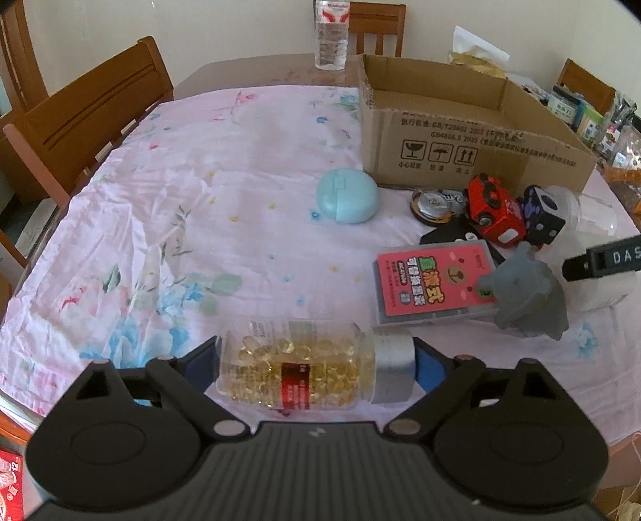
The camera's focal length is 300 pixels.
**Could you check if the pink card case at <435, 281> is closer to the camera than 4 inches?**
no

**What's the distance to the mint case at <347, 195> from the camera position? Report lengths in inches.**
8.7 inches

**What's the range from the camera to pixel <458, 74>? Report lengths in inches.**
13.6 inches

**Depth estimate for pixel <381, 145>, please. Report lengths in inches.**
8.7 inches

**What's the range from the camera to pixel <97, 95>? Report lengths in inches.**
14.0 inches

**What's the z-distance of pixel <378, 378> from the camera? Report lengths in inches.**
4.7 inches

